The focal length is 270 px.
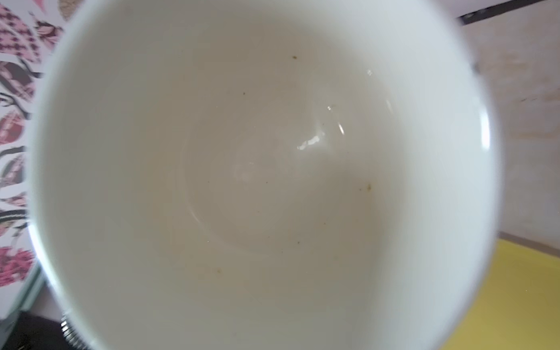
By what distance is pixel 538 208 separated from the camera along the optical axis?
12.19 inches

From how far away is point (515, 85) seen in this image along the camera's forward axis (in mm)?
392

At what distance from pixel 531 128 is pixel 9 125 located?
84.3 centimetres

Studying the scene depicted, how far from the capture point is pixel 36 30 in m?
0.490

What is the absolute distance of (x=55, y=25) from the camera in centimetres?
50.0

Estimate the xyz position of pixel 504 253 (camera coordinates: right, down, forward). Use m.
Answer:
(0.259, 0.084, 0.314)

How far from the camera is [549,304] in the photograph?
269 millimetres

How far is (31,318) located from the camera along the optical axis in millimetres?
198

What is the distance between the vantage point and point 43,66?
503 millimetres

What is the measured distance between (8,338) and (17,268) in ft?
1.610

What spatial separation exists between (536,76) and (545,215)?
19.2 centimetres

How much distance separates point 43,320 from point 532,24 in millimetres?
675

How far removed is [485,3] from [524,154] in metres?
0.325

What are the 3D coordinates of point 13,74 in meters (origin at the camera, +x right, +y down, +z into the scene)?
(-0.489, -0.172, 0.486)

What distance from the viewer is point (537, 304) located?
27.5cm

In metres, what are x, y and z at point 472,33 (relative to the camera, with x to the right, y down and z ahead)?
(0.347, -0.240, 0.491)

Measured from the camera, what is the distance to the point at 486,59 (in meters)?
0.446
